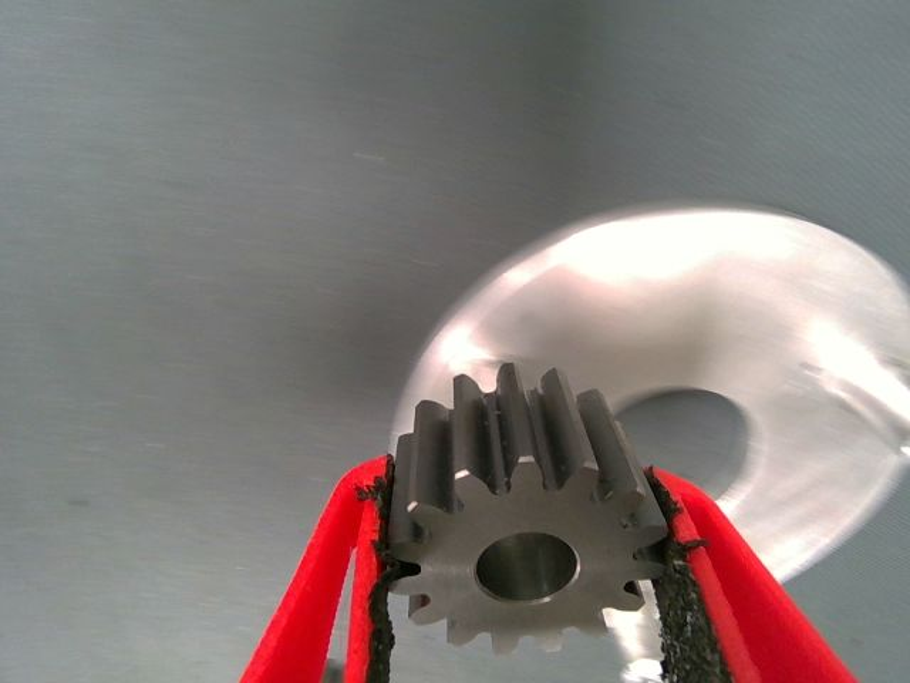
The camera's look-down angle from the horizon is 61°.
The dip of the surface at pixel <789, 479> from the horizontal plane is 4°.
